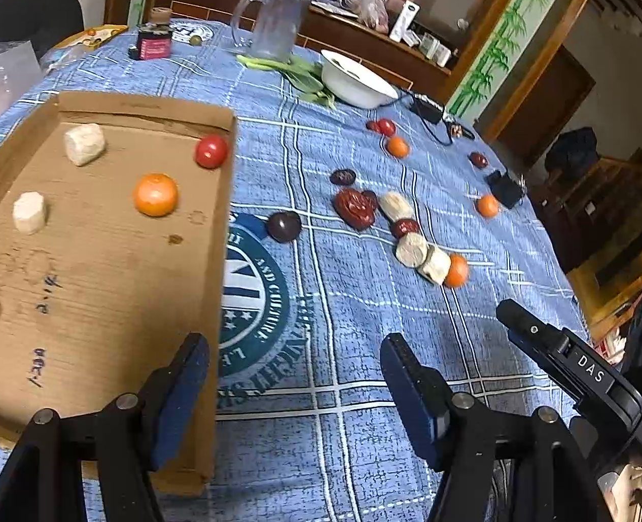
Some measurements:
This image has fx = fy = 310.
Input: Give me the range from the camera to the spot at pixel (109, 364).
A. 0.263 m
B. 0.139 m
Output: B
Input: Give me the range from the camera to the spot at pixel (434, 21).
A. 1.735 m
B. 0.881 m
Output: B
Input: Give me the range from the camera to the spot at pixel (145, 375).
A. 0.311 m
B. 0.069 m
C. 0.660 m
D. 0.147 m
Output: D
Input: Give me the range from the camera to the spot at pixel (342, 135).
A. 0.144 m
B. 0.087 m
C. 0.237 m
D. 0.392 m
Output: D
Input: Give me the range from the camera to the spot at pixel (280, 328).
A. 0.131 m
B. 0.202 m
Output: B
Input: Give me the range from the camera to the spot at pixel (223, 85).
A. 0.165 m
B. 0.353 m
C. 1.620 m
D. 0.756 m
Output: B
